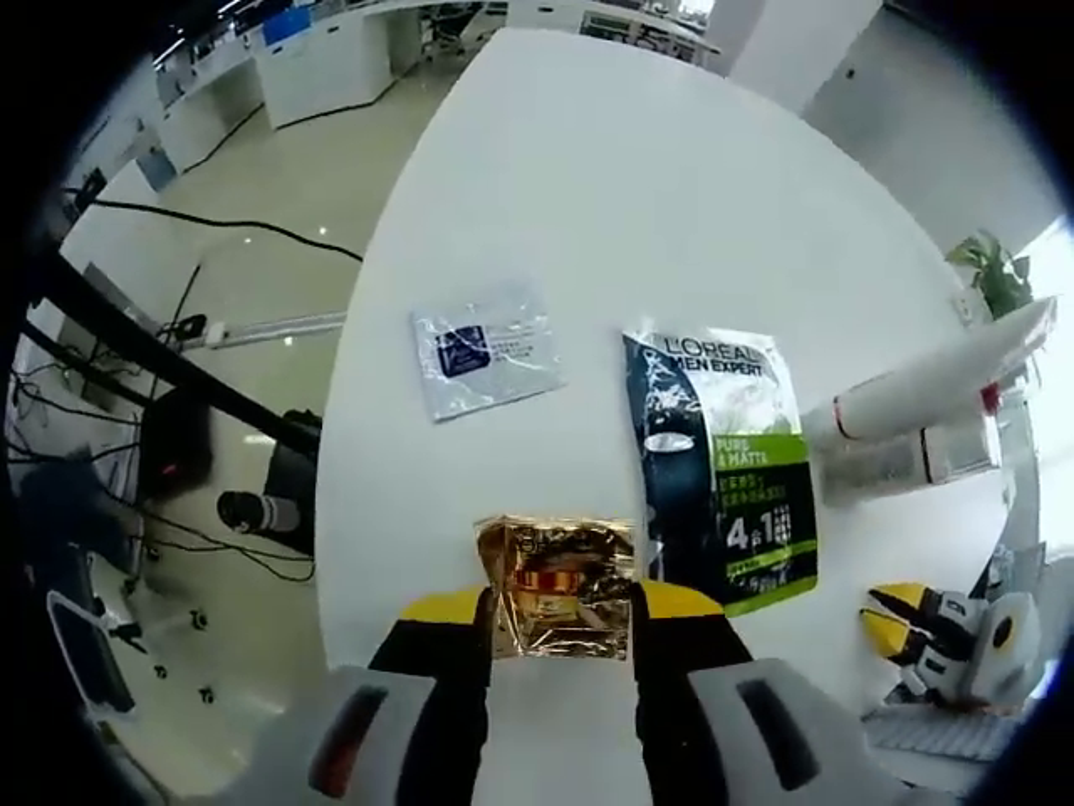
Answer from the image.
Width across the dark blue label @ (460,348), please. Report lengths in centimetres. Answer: 2.2 cm, roughly.
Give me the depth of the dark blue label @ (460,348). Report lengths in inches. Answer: It's roughly 6.2 in from the lens.
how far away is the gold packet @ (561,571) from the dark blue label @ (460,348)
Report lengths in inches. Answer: Approximately 4.2 in.
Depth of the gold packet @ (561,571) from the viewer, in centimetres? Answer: About 10.5 cm.
